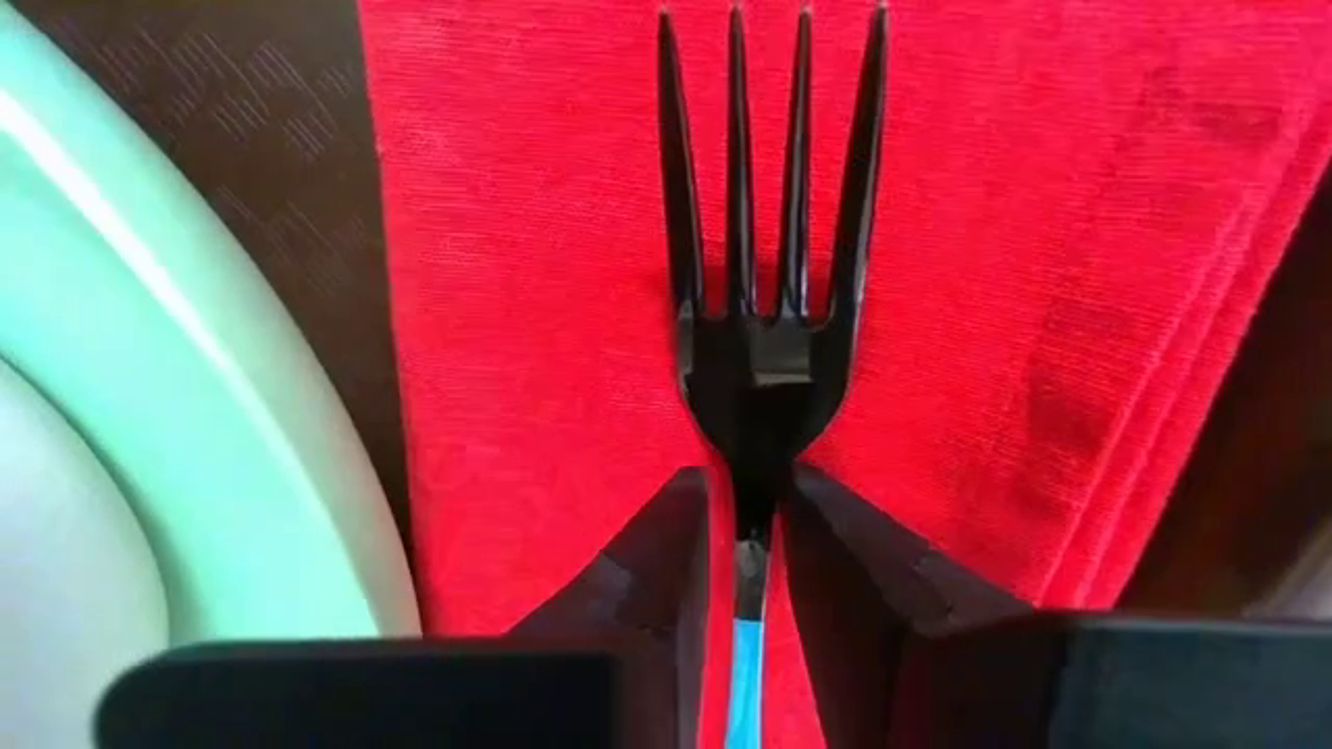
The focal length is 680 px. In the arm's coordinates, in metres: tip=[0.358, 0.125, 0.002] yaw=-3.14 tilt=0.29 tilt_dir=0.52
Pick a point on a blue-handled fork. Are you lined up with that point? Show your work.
Blue-handled fork: at (762, 400)
Where the gripper would land: (747, 495)
Error right in the image ≈ 0.002 m
Error up in the image ≈ 0.021 m
Image right, in the arm's axes = (cos(yaw), sin(yaw)) = (cos(-3.14), sin(-3.14)) = (-1.000, -0.002)
Image up, in the arm's axes = (-sin(yaw), cos(yaw)) = (0.002, -1.000)
Move = error right × image right + error up × image up = 0.002 × (-1.000, -0.002) + 0.021 × (0.002, -1.000) = (-0.002, -0.021) m
Goal = tip + move = (0.358, 0.125) + (-0.002, -0.021) = (0.356, 0.104) m
Distance to move = √((-0.002)² + (-0.021)²) = 0.021 m
Lined up (within 0.02 m)? 0.021 ≥ 0.02, so no
